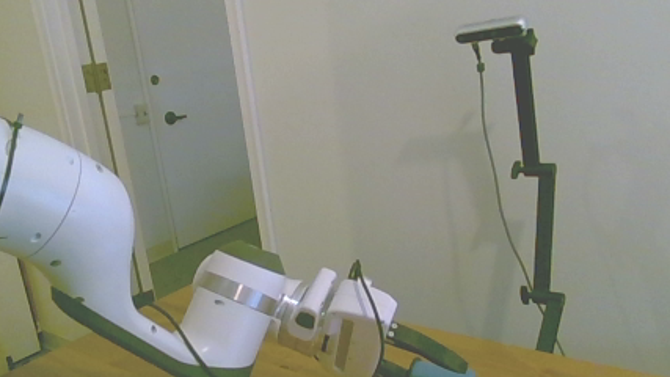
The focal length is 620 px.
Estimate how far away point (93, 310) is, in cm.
58.2
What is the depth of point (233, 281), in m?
0.687
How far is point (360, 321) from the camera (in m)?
0.712
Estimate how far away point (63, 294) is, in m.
0.576
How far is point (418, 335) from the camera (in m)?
0.728
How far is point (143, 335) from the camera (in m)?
0.620
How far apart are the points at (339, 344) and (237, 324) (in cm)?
16.2
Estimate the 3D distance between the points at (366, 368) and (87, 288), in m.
0.382
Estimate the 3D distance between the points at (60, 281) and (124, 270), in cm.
5.8
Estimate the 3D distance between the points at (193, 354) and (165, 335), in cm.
4.2
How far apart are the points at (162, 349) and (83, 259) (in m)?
0.139
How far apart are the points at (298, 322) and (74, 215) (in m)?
0.315
